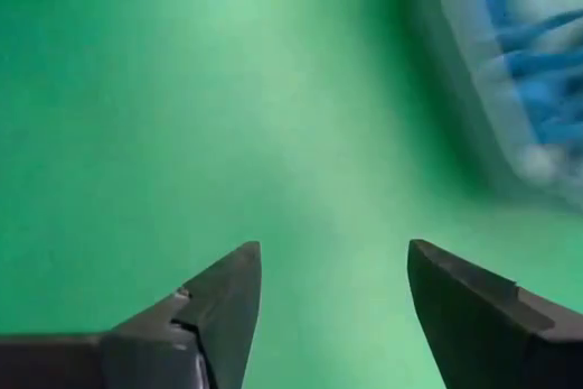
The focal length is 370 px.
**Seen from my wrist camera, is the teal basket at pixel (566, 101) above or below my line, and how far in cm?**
The teal basket at pixel (566, 101) is 3.3 cm up.

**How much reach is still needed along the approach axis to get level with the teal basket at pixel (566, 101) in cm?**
Approximately 15.6 cm.

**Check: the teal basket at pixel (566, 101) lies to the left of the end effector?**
No

